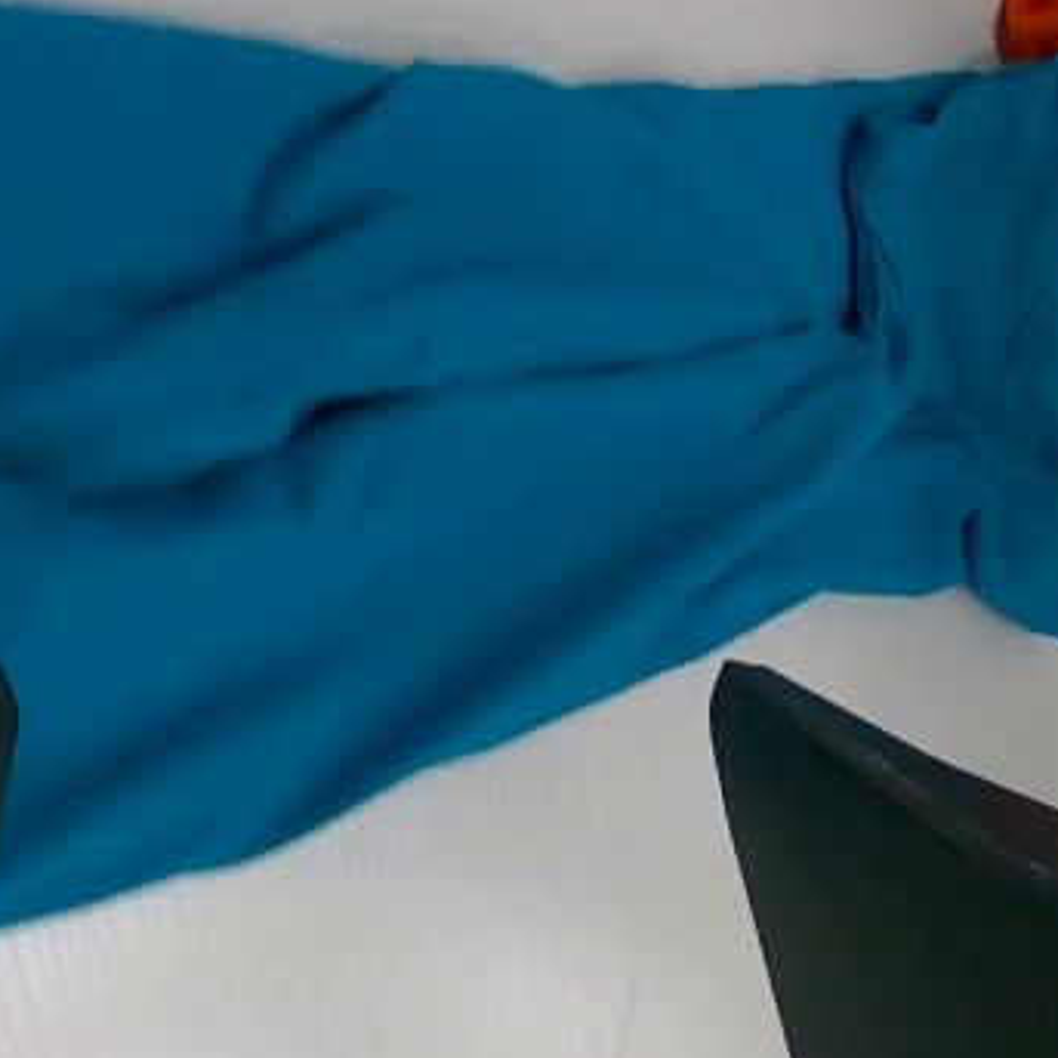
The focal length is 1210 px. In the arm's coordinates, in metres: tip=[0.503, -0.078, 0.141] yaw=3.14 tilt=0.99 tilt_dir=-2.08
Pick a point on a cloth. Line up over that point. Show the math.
Cloth: at (334, 411)
Spot straight below the gripper: (28, 608)
Error right in the picture ≈ 0.077 m
Error up in the picture ≈ 0.041 m
Picture right, in the arm's axes = (cos(yaw), sin(yaw)) = (cos(3.14), sin(3.14)) = (-1.000, 0.002)
Picture up, in the arm's axes = (-sin(yaw), cos(yaw)) = (-0.002, -1.000)
Move = error right × picture right + error up × picture up = 0.077 × (-1.000, 0.002) + 0.041 × (-0.002, -1.000) = (-0.077, -0.041) m
Target = tip + move = (0.503, -0.078) + (-0.077, -0.041) = (0.426, -0.119) m
Distance to move = √((-0.077)² + (-0.041)²) = 0.087 m
Lined up before moving (within 0.02 m)? 0.087 ≥ 0.02, so no
